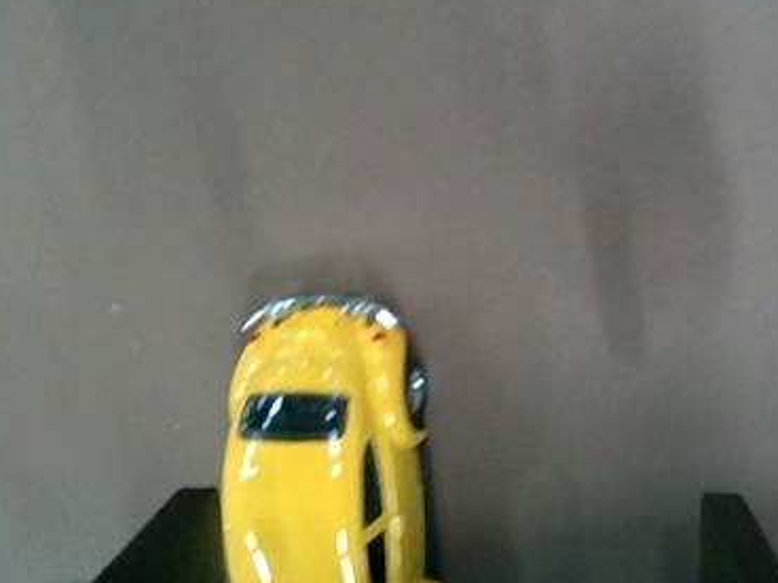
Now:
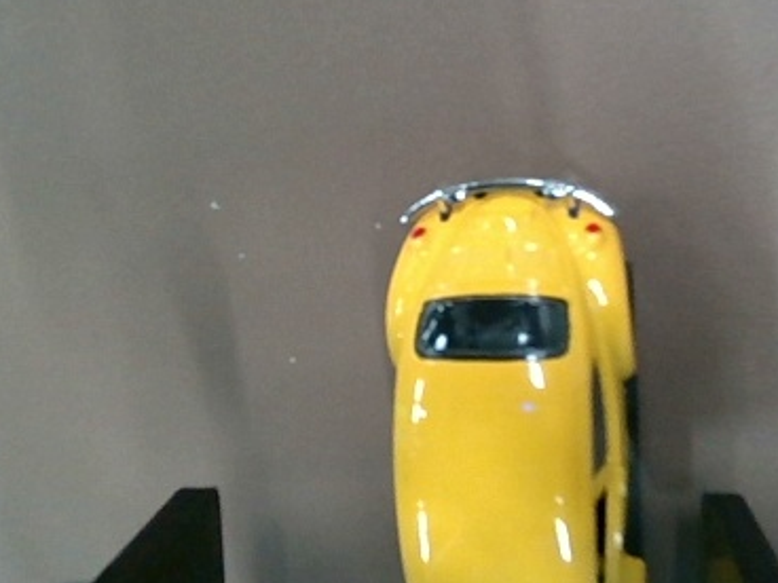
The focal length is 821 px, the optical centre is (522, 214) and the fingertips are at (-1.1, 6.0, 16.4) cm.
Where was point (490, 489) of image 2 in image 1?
[292, 535]
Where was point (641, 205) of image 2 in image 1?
[433, 312]
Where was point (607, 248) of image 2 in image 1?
[390, 351]
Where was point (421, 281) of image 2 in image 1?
[249, 379]
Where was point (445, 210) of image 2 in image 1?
[277, 319]
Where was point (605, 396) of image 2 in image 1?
[380, 463]
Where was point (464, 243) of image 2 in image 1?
[282, 349]
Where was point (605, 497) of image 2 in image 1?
[382, 540]
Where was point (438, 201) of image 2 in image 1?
[273, 313]
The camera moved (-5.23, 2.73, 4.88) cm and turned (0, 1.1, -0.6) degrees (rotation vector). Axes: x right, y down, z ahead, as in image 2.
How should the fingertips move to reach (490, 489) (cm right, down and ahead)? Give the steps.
Match in image 1: (292, 535)
Lens distortion: small
With the camera's turn undone = (292, 535) rotated by (0, -1.1, 0.6) degrees = (272, 534)
Parallax in x = 272 - 490 = -218 px
Pixels from centre = 272 - 522 = -250 px
Depth = (focal length · move right - pixels from centre · move ahead) / parallax = (821 · (-5.23) - (-250) · 4.88) / (-218) = (-4293.83 - (-1220)) / (-218) = -3073.83 / (-218) = 14.1 cm
Right of the camera = (x - centre x) · depth / focal length = (490 - 522) · 14.1 / 821 = -0.5 cm
Down from the camera = (y - centre y) · depth / focal length = (489 - 214) · 14.1 / 821 = 4.7 cm
From the fingertips = (right, down, depth) - fingertips = (-0.5, 4.7, 14.1) - (-1.1, 6.0, 16.4) = (0.6, -1.3, -2.3) cm
Would closing now pinch that exact spot? maybe
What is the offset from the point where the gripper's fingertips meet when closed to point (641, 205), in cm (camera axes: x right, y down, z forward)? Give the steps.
Match in image 1: (433, 312)
Lens distortion: small
With the camera's turn undone = (433, 312) rotated by (0, -1.1, 0.6) degrees = (416, 311)
Parallax in x = 416 - 641 = -225 px
Pixels from centre = 416 - 522 = -106 px
Depth = (focal length · move right - pixels from centre · move ahead) / parallax = (821 · (-5.23) - (-106) · 4.88) / (-225) = (-4293.83 - (-517.28)) / (-225) = -3776.55 / (-225) = 16.8 cm
Right of the camera = (x - centre x) · depth / focal length = (641 - 522) · 16.8 / 821 = 2.4 cm
Down from the camera = (y - centre y) · depth / focal length = (205 - 214) · 16.8 / 821 = -0.2 cm
From the fingertips = (right, down, depth) - fingertips = (2.4, -0.2, 16.8) - (-1.1, 6.0, 16.4) = (3.5, -6.2, 0.4) cm
Would closing now pinch that exact spot? no
